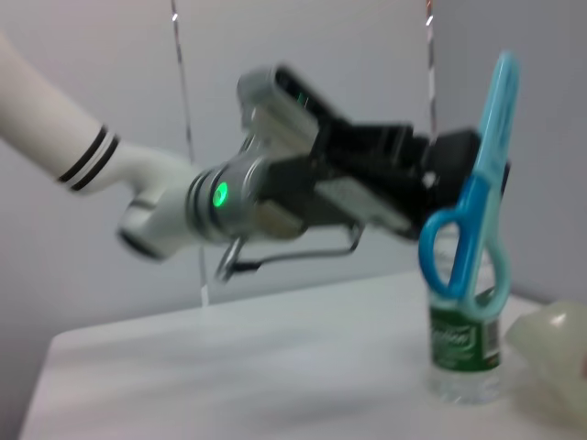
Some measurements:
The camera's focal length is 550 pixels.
Question: Please report the distance between the lens and the surface at <317, 240>. Roughly is fine. Reply in plain English.
Answer: Relative to the camera, the surface at <317, 240> sits at a depth of 0.90 m.

Question: Please report the distance between the lens and the surface at <325, 300>. Roughly is fine. Reply in plain English.
Answer: Relative to the camera, the surface at <325, 300> sits at a depth of 0.82 m.

Question: Please report the distance between the lens and the surface at <180, 111>. Roughly is fine. Reply in plain English.
Answer: Relative to the camera, the surface at <180, 111> sits at a depth of 0.80 m.

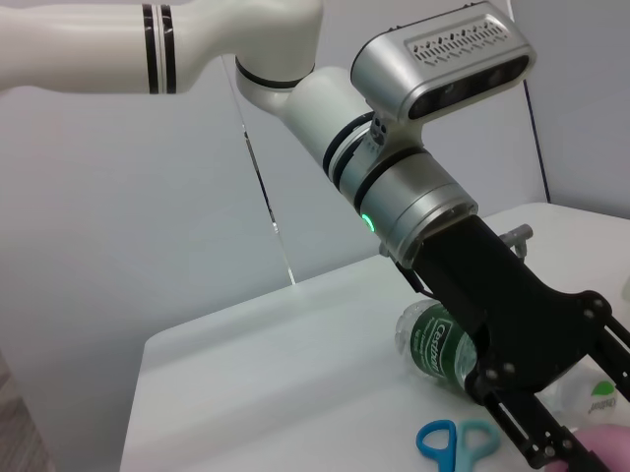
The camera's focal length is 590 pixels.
Question: Please report the distance between the lens and the bottle at pixel <433, 338>. Roughly is fine. Reply in plain English.
Answer: Relative to the camera, the bottle at pixel <433, 338> sits at a depth of 0.45 m.

Question: Please report the distance between the lens and the surface at <150, 331>. Roughly is fine. Reply in plain English.
Answer: Relative to the camera, the surface at <150, 331> sits at a depth of 0.82 m.

Question: Please report the distance between the lens and the surface at <128, 318>. Roughly is fine. Reply in plain English.
Answer: Relative to the camera, the surface at <128, 318> sits at a depth of 0.81 m.

